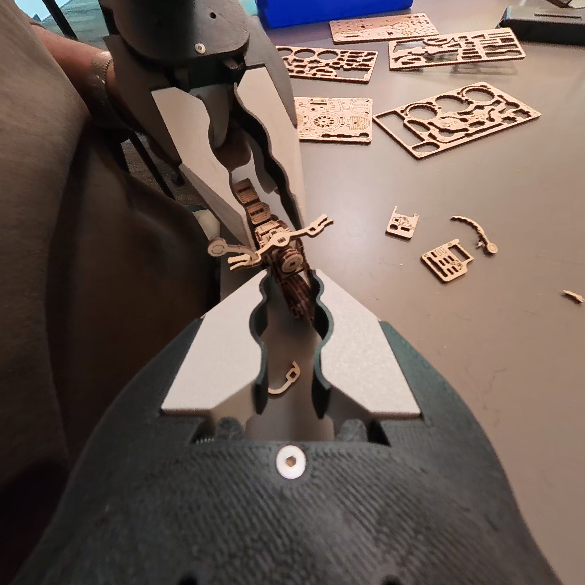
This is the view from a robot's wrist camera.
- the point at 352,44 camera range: 15.5 in
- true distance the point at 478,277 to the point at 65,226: 11.0 in
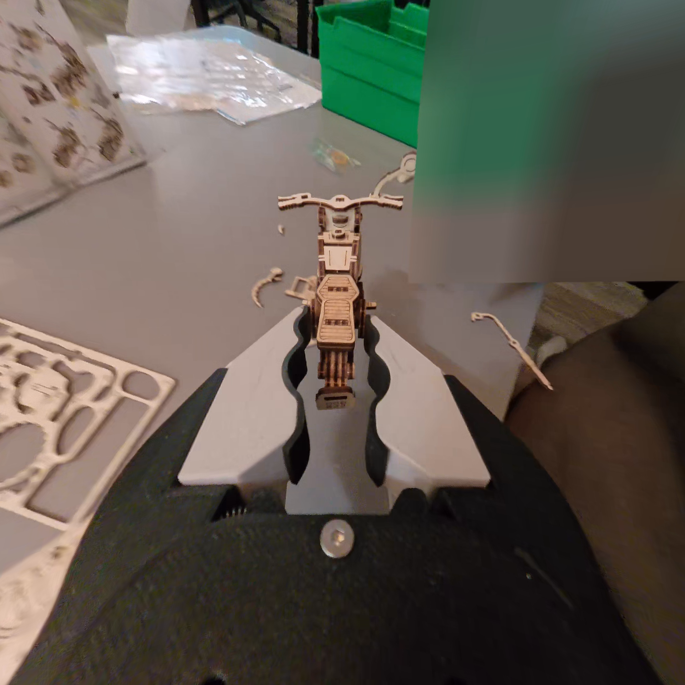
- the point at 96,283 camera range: 9.0 in
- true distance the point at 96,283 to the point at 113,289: 0.6 in
